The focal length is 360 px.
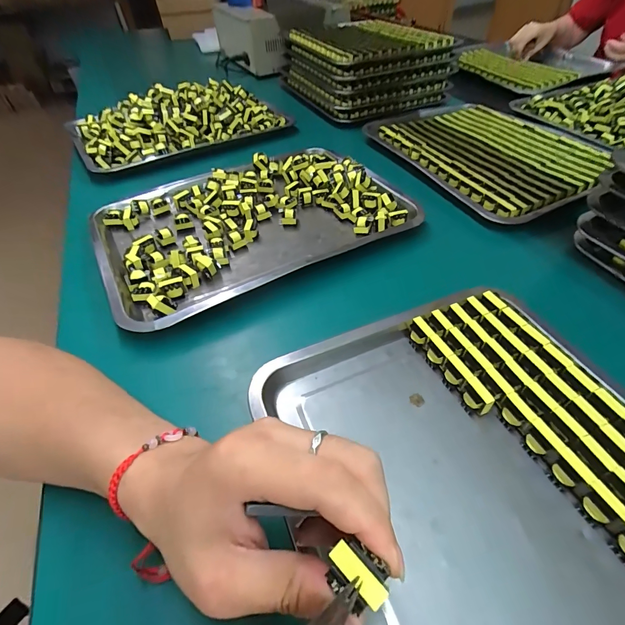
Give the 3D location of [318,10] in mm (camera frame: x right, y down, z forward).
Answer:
(18, -895, 1055)

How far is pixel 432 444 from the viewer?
28.0 centimetres

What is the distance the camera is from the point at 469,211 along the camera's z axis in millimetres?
496

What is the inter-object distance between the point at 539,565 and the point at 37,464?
0.327 m

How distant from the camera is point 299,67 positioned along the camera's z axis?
83.1 centimetres

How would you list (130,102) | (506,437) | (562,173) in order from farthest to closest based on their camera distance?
(130,102), (562,173), (506,437)

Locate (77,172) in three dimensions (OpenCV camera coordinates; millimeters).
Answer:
(-380, -228, 599)

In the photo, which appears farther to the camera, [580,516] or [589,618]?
[580,516]

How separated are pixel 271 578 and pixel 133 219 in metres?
0.470

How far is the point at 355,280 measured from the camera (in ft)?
1.464

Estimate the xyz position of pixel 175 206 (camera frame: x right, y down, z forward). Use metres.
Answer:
(-0.199, -0.154, 0.534)

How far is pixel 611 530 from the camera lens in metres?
0.230

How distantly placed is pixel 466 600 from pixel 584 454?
0.128 meters

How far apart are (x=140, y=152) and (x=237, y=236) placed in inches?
12.29

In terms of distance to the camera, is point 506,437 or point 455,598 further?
point 506,437

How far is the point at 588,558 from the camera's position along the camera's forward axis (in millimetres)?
228

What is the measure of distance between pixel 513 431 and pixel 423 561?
0.121 metres

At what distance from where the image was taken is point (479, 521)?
0.246 metres

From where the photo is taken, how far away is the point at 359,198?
1.589 feet

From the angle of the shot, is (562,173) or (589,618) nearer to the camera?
(589,618)

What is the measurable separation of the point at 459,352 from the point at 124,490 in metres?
0.261

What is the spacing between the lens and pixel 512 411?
0.279 metres

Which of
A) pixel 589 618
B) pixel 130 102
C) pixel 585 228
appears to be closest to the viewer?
pixel 589 618
